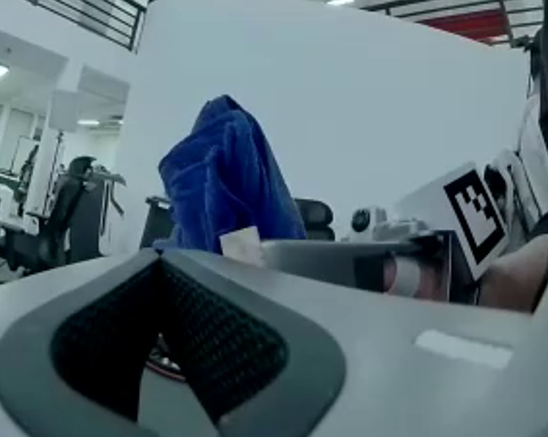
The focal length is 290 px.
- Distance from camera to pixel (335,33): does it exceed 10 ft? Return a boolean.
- False
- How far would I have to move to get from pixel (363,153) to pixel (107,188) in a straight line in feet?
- 7.7 ft.
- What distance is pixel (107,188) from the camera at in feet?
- 8.7 ft.
